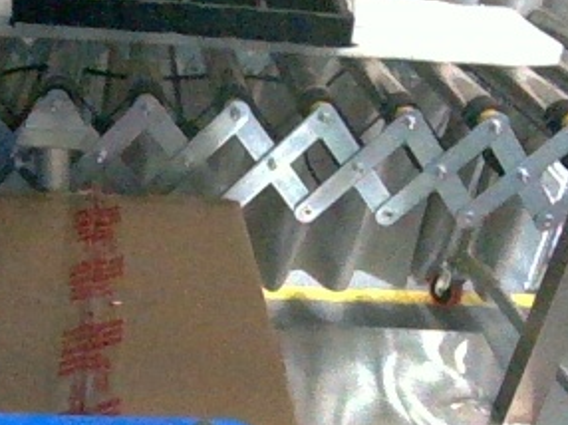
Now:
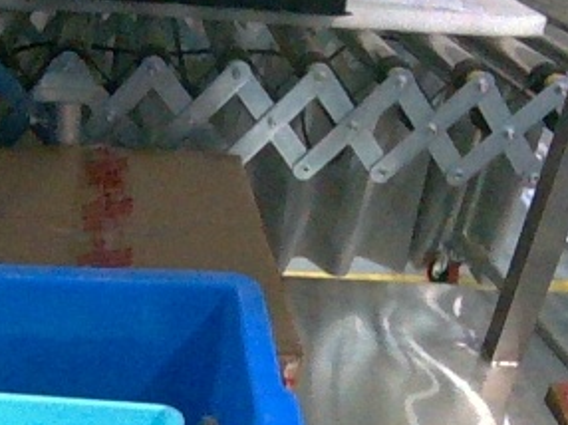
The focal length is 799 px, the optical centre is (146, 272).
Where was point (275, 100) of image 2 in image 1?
[275, 140]
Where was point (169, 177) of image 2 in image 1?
[163, 229]
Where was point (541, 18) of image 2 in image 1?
[557, 46]
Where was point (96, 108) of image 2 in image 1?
[85, 150]
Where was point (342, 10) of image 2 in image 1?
[347, 42]
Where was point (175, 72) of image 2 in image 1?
[171, 111]
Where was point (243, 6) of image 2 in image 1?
[242, 36]
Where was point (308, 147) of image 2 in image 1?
[311, 189]
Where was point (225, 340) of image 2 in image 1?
out of view
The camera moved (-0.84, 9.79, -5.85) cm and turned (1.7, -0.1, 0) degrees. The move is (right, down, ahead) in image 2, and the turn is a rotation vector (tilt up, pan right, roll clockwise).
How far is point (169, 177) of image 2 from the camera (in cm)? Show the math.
In image 1: (163, 229)
Lens distortion: small
With the camera's turn undone = (163, 229) rotated by (-1.7, 0.1, 0) degrees = (164, 253)
Disparity in y = 253 - 177 = 76 px
Pixels from centre = 253 - 272 = -19 px
Depth = (focal length * move down - pixels from centre * move ahead) / disparity = (799 * 9.79 - (-19) * (-5.85)) / 76 = (7822.21 - 111.15) / 76 = 7711.06 / 76 = 101.5 cm
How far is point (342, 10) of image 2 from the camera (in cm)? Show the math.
In image 1: (347, 42)
Lens distortion: small
With the camera's turn undone = (347, 42) rotated by (-1.7, 0.1, 0) degrees = (347, 67)
Disparity in y = 67 - 10 = 57 px
Pixels from centre = 67 - 272 = -205 px
Depth = (focal length * move down - pixels from centre * move ahead) / disparity = (799 * 9.79 - (-205) * (-5.85)) / 57 = (7822.21 - 1199.25) / 57 = 6622.96 / 57 = 116.2 cm
